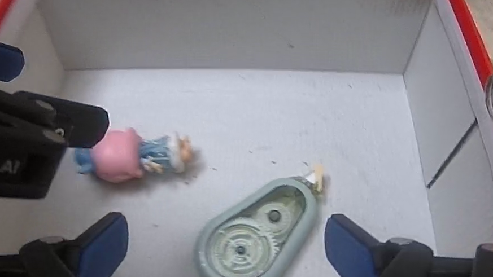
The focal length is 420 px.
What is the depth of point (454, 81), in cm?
22.5
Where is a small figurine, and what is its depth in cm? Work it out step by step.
Position in the image: (122, 156)
Edges: (76, 162), (190, 144)
Size in the image = √((190 - 76)² + (162 - 144)²) = 115 px
True size ≈ 7.6 cm
Distance from the camera = focal length · true size / size in the image = 420 · 7.6 / 115 = 27.8 cm
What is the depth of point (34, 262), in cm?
8.2
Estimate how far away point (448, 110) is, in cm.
23.6
